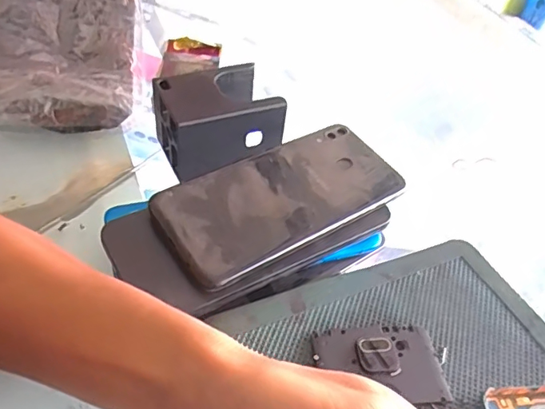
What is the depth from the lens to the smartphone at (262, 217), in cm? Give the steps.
Opposite edges: (172, 250), (371, 149)
Real size parallel to the image plane ≈ 13.6 cm
Apparent size = √((371 - 172)² + (250 - 149)²) = 223 px
Focal length ≈ 500 px
Depth = focal length · real size / apparent size = 500 · 13.6 / 223 = 30.5 cm
